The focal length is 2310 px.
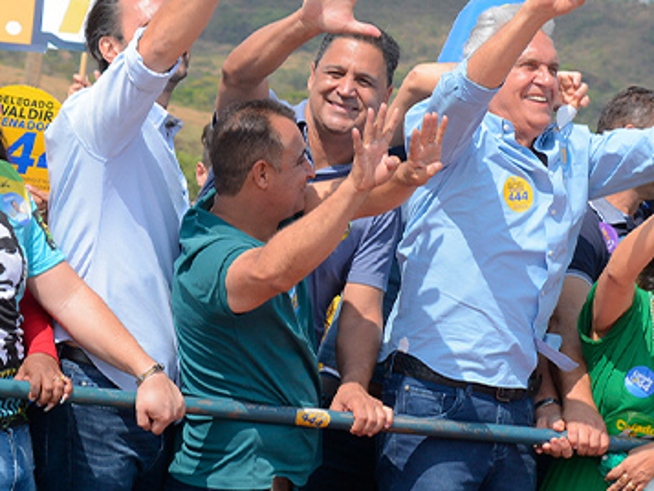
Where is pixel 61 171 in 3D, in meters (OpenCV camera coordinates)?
(-0.85, -0.24, 7.40)

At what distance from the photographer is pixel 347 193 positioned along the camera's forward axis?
6418 mm

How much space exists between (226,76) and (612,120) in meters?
2.49

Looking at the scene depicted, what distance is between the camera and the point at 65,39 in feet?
57.2

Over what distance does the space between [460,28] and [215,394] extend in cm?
249

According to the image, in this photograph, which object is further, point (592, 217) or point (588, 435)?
point (592, 217)

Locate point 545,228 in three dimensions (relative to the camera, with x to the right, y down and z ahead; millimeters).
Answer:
(719, -58, 7667)

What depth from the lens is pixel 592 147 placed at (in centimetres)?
834

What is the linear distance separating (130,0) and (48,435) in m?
1.70

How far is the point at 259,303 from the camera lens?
6.69m

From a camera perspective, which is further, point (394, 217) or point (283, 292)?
point (394, 217)

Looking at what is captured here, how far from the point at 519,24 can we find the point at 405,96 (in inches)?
53.4

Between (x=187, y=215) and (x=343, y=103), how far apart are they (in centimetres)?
112

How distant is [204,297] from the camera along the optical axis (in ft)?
22.6

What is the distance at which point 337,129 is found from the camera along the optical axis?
8.26 m

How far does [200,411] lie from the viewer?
22.0ft

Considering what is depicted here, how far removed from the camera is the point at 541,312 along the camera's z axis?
7.74 meters

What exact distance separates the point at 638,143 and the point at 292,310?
5.89 feet

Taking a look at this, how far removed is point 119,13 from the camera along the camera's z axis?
803 cm

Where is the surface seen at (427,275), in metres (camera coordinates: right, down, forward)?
(0.33, 0.10, 7.66)
